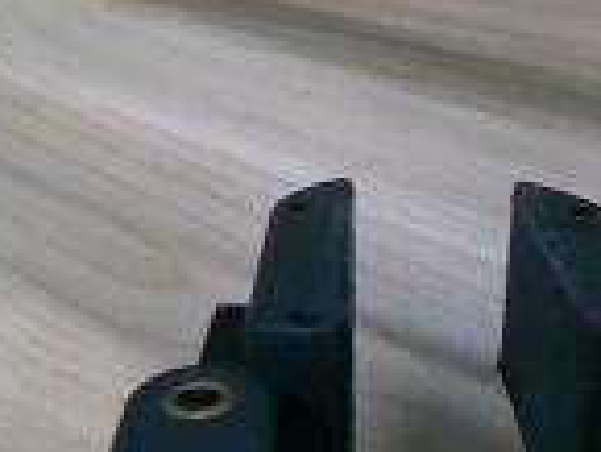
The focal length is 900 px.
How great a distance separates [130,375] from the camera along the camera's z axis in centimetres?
13.3

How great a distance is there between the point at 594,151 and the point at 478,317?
1.38 inches

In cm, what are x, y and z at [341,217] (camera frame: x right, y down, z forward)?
(0.4, -0.1, 9.3)

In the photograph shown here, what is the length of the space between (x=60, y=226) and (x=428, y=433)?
2.82 inches

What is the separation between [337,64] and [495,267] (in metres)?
0.052

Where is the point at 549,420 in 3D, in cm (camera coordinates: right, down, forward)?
(2.3, 1.8, 8.3)

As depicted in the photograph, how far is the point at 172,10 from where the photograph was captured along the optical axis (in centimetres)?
18.0

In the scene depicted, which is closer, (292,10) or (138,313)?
(138,313)

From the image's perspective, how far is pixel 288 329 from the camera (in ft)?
0.241

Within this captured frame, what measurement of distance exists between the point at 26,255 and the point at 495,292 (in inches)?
2.99

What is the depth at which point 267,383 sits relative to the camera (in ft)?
0.243

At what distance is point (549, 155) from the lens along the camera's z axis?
0.141 metres

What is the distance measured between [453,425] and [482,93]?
0.060 metres

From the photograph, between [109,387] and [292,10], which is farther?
[292,10]

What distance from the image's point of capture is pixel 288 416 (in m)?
0.075

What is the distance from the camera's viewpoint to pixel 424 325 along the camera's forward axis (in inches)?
5.02

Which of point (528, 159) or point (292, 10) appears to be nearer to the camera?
point (528, 159)

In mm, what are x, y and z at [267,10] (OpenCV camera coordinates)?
(-6, -41, 174)

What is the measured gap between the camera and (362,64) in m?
0.161

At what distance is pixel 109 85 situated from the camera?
17.1 cm
